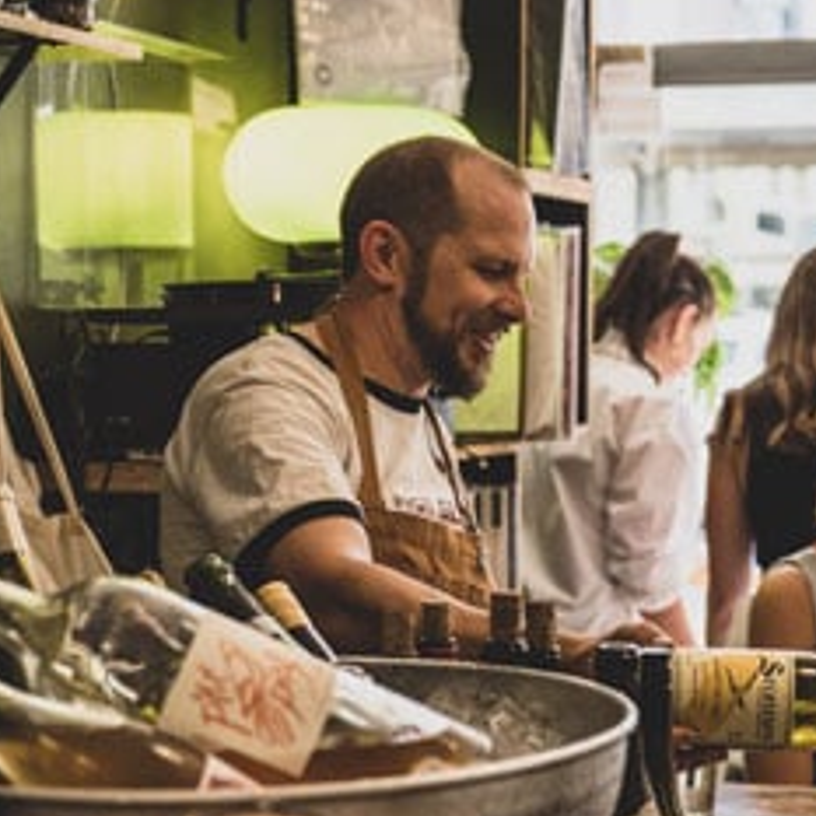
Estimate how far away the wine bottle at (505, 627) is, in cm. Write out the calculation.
Edge pixels: (511, 590), (504, 664)
True span ≈ 5.6 cm
Span in the image = sqrt((511 - 504)^2 + (664 - 590)^2) = 74 px
Focal length ≈ 2260 px
Distance from the camera = focal length * true span / span in the image = 2260 * 5.6 / 74 = 171.0 cm
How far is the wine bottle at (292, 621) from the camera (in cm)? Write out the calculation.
Edge pixels: (264, 583), (330, 661)
True span ≈ 7.0 cm
Span in the image = sqrt((330 - 264)^2 + (661 - 583)^2) = 102 px
Distance from the camera = focal length * true span / span in the image = 2260 * 7.0 / 102 = 155.1 cm
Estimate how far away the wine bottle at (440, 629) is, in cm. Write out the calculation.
Edge pixels: (437, 600), (437, 659)
True span ≈ 4.5 cm
Span in the image = 659 - 600 = 59 px
Distance from the camera = focal length * true span / span in the image = 2260 * 4.5 / 59 = 172.4 cm
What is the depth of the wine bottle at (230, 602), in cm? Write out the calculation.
Edge pixels: (185, 570), (290, 640)
True span ≈ 8.3 cm
Span in the image = sqrt((290 - 185)^2 + (640 - 570)^2) = 126 px
Distance from the camera = focal length * true span / span in the image = 2260 * 8.3 / 126 = 148.9 cm
